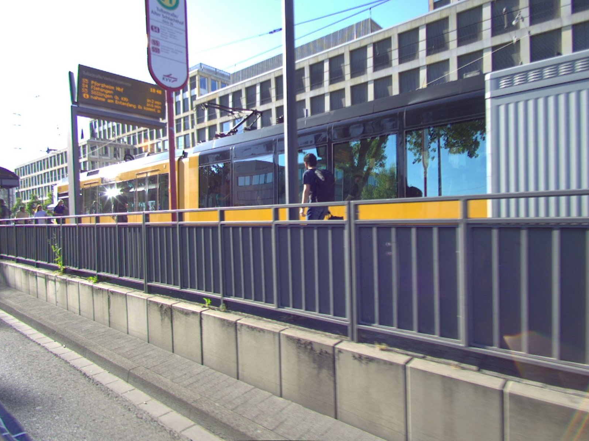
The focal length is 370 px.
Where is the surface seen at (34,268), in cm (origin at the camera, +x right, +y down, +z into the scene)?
(-513, 92, 706)

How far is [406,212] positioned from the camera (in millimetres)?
7062

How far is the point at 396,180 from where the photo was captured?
7.12m

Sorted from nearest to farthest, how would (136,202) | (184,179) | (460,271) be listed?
(460,271) < (184,179) < (136,202)

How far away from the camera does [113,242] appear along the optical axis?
4859 millimetres

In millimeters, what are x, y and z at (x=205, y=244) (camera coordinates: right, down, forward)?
(-865, 226, 3558)

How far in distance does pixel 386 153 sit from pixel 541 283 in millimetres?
8384

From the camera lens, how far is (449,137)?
29.3 feet

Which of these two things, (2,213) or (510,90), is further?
(2,213)

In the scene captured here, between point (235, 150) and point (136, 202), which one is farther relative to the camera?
point (136, 202)

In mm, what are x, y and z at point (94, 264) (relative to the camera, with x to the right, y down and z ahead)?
(-2923, 616, 5254)

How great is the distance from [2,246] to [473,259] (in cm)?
1040

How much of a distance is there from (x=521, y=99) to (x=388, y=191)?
5.41 metres

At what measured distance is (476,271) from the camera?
6.70ft

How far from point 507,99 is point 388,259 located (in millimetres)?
1141

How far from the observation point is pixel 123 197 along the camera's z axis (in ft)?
39.5

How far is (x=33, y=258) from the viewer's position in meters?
7.04

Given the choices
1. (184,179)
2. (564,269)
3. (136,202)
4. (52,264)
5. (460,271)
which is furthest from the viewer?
(136,202)

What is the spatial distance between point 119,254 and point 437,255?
4052 millimetres

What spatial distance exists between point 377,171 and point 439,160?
165 cm

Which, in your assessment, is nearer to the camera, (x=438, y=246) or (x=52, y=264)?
(x=438, y=246)

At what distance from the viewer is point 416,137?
944 cm

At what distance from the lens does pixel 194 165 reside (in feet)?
37.2
